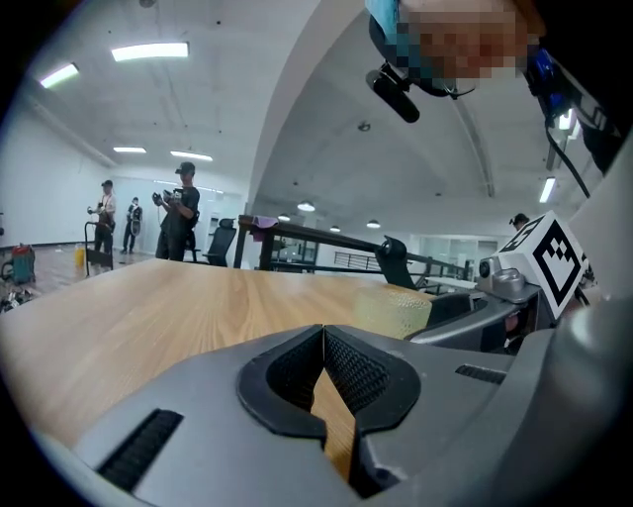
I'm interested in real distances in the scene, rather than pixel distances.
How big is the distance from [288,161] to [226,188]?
253.5cm

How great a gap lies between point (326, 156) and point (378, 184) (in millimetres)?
1794

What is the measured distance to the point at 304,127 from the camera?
2.56 metres

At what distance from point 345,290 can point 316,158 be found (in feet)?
12.90

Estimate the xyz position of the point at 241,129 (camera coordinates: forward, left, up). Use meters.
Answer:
(2.831, 1.935, 3.034)

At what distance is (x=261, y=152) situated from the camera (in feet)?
6.33

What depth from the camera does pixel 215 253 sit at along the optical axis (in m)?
1.82

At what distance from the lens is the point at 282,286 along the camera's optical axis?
49.0 centimetres

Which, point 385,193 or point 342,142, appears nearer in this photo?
point 342,142

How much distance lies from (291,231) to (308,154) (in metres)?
3.46

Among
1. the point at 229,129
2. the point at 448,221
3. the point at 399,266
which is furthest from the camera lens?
the point at 448,221

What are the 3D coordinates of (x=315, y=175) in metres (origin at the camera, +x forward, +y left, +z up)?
(4.262, 0.148, 2.312)

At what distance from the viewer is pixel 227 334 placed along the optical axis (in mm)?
178

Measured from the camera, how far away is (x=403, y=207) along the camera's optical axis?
16.090 feet

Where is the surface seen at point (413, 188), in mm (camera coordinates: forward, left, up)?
(3881, -2844, 1900)

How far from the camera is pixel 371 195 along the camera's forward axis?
15.712 ft

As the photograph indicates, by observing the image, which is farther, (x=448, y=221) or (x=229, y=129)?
(x=448, y=221)

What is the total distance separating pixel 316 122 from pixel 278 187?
10.231 ft

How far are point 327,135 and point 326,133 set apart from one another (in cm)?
5.8

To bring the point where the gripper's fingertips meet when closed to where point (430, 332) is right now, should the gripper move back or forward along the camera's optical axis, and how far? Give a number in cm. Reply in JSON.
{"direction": "back", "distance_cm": 2.4}

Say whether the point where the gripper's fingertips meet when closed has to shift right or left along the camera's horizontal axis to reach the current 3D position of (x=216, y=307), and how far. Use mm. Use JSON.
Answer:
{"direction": "left", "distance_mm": 209}

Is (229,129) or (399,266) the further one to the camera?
(229,129)

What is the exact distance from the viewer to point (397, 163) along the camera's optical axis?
3149 mm

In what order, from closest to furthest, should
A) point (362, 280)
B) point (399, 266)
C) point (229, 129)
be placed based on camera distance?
point (362, 280), point (399, 266), point (229, 129)

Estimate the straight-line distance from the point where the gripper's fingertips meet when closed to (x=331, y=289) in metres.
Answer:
0.46

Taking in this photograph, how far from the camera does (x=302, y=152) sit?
10.914 ft

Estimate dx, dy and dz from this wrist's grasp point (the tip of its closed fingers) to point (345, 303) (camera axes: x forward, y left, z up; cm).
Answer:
(30.6, -6.7, -9.8)
